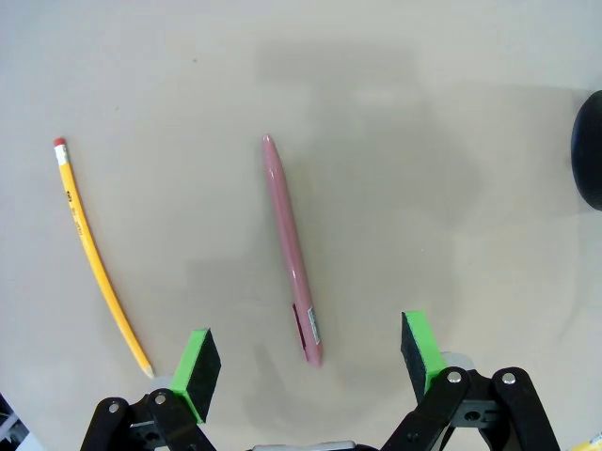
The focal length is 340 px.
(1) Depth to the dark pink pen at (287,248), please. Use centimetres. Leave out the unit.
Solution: 18.7
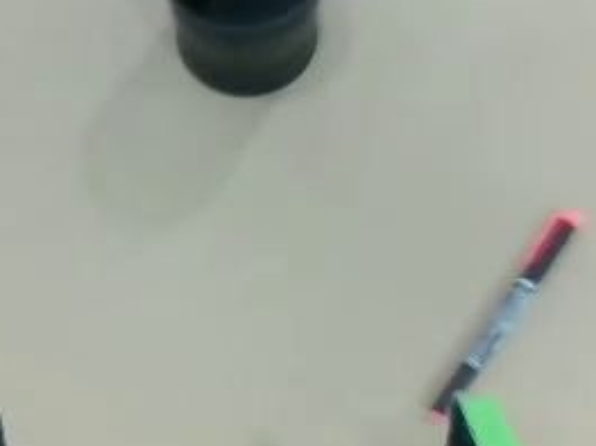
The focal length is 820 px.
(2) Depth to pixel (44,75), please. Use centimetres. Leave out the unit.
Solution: 45.8
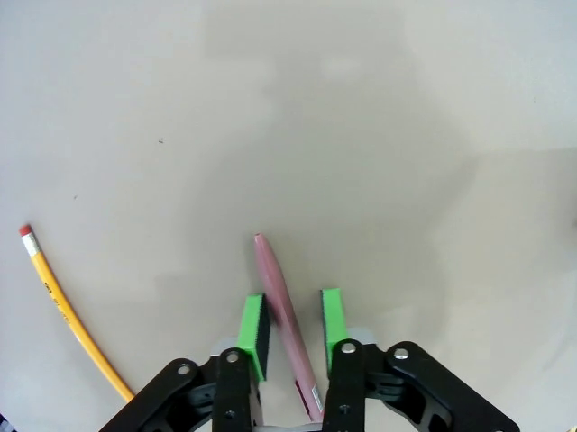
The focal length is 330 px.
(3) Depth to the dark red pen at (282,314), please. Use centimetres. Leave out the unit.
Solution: 15.7
